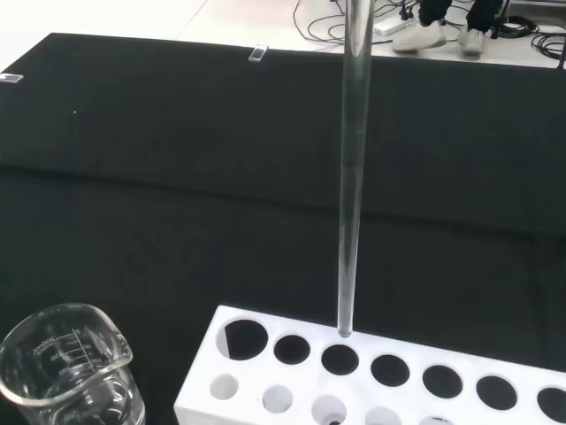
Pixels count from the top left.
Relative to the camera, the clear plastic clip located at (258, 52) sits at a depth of 80 cm.
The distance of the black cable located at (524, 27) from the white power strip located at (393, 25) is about 63 cm.
